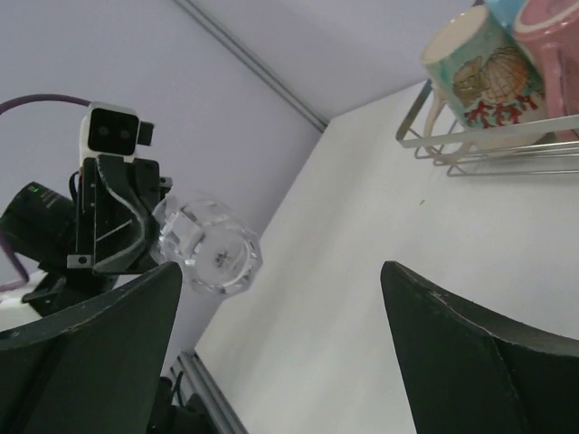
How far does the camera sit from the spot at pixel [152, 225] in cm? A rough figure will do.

23 cm

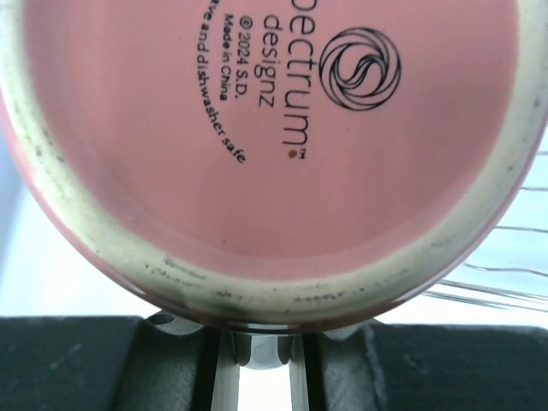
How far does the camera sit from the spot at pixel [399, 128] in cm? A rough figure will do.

7 cm

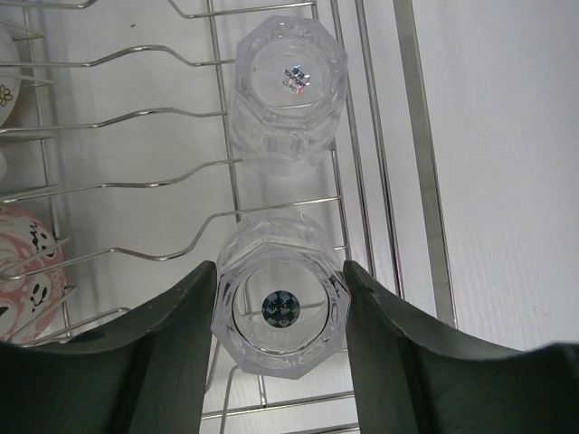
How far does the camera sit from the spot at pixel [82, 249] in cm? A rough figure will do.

23 cm

